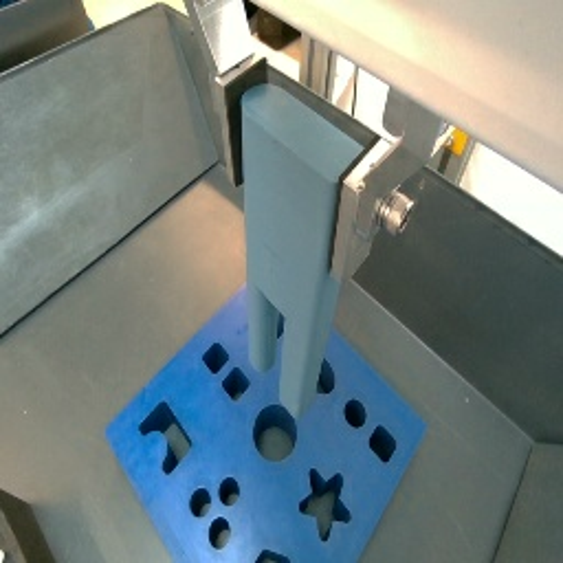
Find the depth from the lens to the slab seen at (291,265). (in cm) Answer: 14.5 cm
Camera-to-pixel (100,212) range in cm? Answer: 49.8 cm
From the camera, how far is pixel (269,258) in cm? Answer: 15.6 cm
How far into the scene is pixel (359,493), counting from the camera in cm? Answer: 31.4 cm
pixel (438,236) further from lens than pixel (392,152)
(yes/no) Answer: yes
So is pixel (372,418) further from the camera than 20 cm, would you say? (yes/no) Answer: yes
